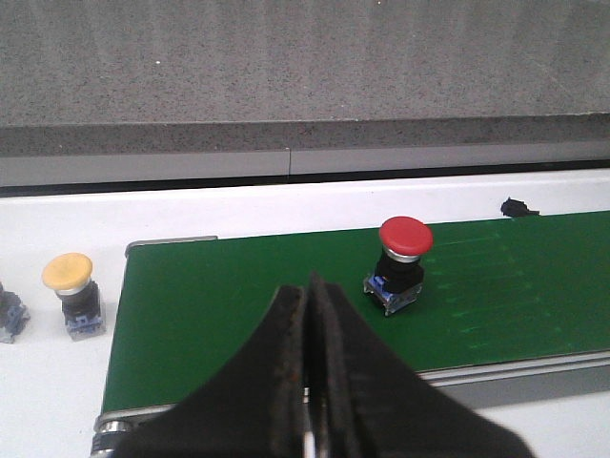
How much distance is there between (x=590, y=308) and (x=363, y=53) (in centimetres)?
44.2

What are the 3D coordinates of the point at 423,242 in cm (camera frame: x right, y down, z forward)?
(8.4, 2.5, 33.5)

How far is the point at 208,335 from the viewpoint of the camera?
0.35m

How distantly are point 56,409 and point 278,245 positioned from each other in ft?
0.72

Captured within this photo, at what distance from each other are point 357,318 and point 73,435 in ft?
1.17

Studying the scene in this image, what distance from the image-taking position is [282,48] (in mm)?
668

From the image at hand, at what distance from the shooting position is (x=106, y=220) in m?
0.53

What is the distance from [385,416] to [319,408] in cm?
3.8

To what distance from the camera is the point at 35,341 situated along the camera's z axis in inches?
16.31

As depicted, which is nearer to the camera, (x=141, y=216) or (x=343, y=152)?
(x=141, y=216)

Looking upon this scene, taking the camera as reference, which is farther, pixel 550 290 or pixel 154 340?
pixel 550 290

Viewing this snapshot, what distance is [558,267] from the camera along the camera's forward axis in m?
0.42

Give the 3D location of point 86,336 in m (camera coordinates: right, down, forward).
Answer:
(-0.194, 0.113, 0.416)

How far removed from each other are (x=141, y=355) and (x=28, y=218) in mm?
285

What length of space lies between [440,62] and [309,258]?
39.9 cm

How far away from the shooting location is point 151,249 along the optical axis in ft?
1.35

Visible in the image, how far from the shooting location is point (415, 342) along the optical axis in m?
0.36

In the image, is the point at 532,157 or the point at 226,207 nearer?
the point at 226,207

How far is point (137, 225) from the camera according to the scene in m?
0.53

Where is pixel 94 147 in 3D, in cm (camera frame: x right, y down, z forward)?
(-23.4, -6.7, 52.2)

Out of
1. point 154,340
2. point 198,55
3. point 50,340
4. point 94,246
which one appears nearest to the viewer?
point 154,340

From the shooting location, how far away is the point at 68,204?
1.791 ft

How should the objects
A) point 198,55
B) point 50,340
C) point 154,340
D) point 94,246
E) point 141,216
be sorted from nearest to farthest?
point 154,340, point 50,340, point 94,246, point 141,216, point 198,55
